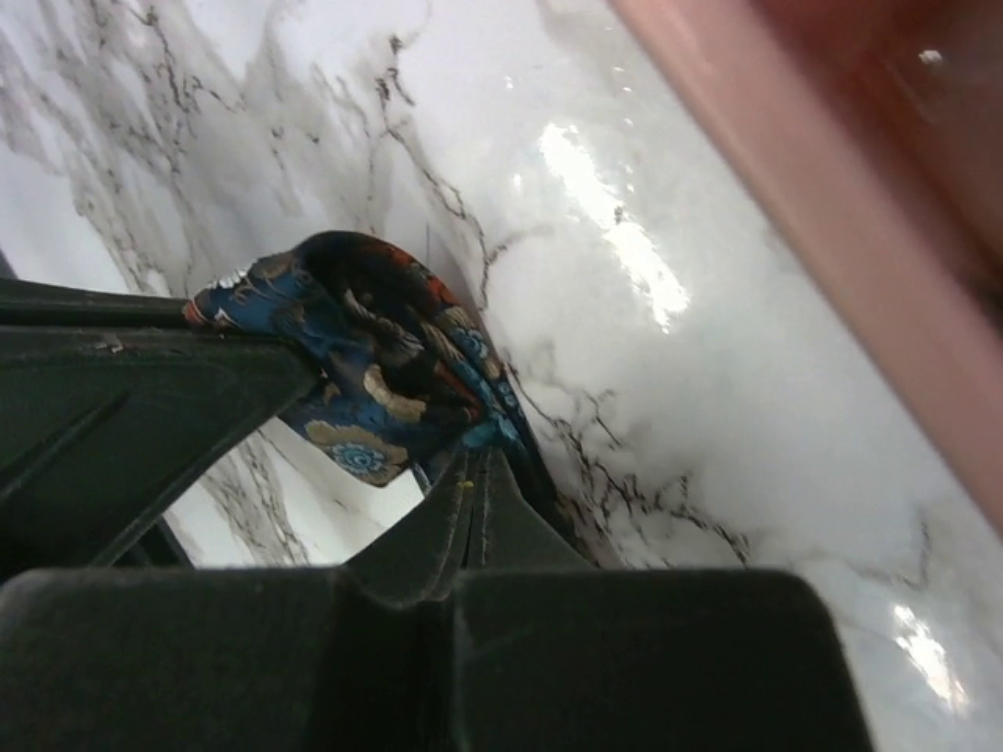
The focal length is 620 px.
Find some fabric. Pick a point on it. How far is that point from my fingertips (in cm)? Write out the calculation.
Where the fingertips would meet: at (480, 460), depth ≈ 14.9 cm
Fabric: at (412, 383), depth ≈ 13.8 cm
Ahead = object depth − fingertip depth = 13.8 − 14.9 = -1.1 cm
Right of the fingertips ≈ -1.5 cm
Down from the fingertips ≈ -1.9 cm
Straight-line distance = √(ahead² + right² + down²) = √((-1.1)² + (-1.5)² + (-1.9)²) = 2.7 cm
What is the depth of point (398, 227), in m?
0.156
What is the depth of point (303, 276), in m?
0.119
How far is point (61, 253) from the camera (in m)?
0.245
